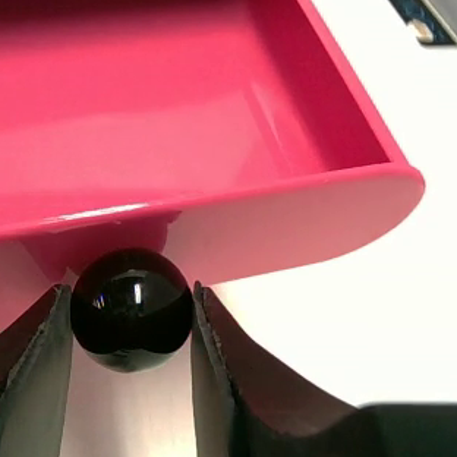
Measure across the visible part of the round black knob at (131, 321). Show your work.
Real span: about 2.8 cm
Endpoints: (131, 249), (131, 371)
Span in pixels = 371 - 249 = 122 px
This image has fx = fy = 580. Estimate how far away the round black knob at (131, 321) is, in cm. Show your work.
Depth = focal length * real span / span in pixels = 580 * 2.8 / 122 = 13.3 cm
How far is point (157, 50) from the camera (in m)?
0.210
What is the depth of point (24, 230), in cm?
12.3
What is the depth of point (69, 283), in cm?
14.6
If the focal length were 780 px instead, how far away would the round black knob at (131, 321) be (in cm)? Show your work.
Depth = focal length * real span / span in pixels = 780 * 2.8 / 122 = 17.9 cm
